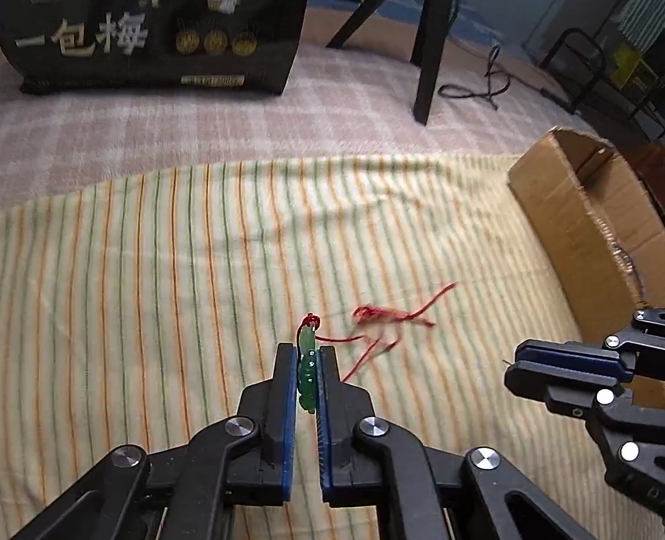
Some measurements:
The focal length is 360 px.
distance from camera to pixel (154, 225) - 17.4 centimetres
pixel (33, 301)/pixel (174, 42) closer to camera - pixel (33, 301)
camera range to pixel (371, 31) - 36.8 centimetres
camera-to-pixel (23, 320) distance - 12.7 centimetres
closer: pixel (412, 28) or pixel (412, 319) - pixel (412, 319)
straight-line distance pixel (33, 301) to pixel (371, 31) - 43.3 centimetres
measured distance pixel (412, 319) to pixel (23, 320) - 20.5 centimetres
